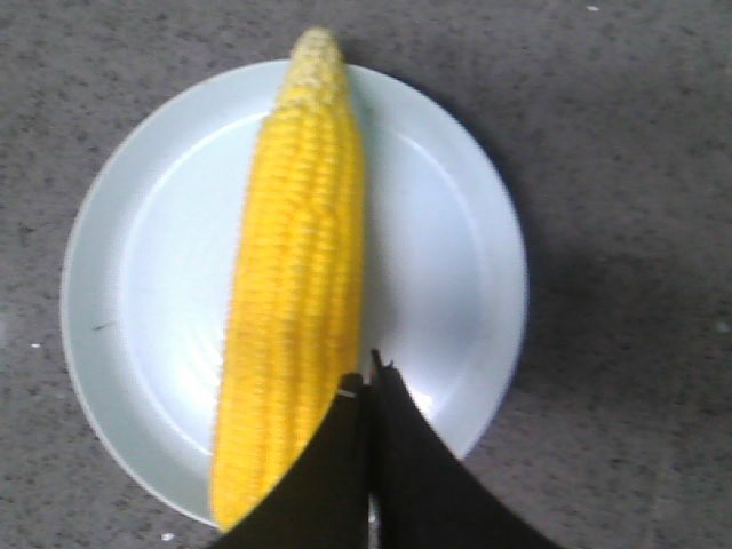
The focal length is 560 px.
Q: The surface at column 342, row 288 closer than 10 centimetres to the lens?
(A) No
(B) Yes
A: A
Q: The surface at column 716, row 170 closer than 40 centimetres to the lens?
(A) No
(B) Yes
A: B
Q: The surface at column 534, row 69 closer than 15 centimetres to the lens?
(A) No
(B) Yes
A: A
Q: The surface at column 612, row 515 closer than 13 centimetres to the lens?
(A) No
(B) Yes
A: A
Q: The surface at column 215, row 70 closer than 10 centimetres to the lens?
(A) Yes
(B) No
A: B
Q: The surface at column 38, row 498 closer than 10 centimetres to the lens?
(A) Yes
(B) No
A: B
